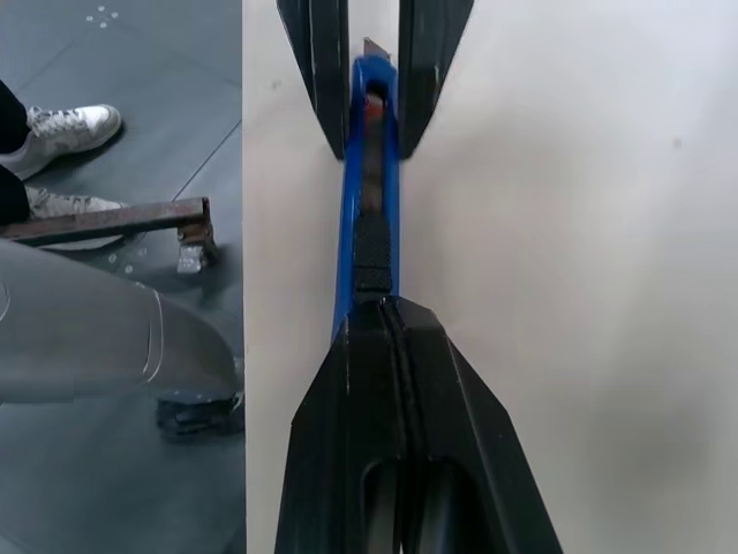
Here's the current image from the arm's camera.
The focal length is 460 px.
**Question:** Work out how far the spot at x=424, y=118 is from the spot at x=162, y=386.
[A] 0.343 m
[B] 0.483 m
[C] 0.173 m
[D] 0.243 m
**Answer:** A

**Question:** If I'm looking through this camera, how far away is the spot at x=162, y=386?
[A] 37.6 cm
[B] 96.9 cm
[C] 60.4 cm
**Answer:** A

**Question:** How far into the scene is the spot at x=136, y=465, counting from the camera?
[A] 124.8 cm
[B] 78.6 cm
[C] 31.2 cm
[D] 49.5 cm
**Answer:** B

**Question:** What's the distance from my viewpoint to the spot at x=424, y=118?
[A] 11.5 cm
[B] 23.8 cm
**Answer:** A

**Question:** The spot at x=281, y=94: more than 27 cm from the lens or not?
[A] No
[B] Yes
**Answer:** A

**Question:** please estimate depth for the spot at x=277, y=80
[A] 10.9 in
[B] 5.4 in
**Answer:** B

